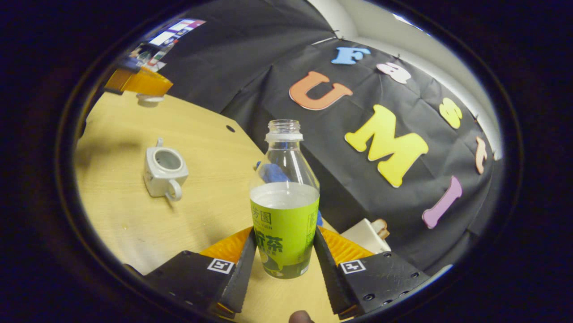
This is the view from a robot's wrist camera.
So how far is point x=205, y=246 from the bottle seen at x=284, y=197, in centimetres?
17.6

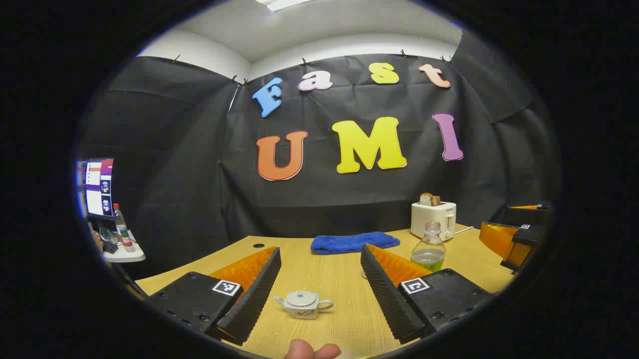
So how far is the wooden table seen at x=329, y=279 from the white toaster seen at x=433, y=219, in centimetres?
40.4

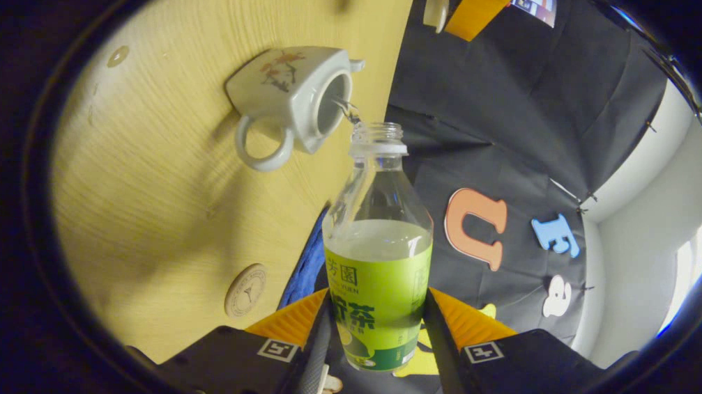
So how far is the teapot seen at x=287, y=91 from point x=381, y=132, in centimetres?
5.1

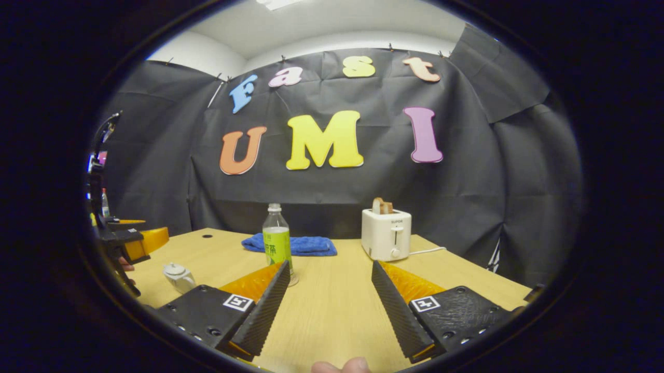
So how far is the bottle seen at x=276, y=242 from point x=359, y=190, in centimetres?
43.9

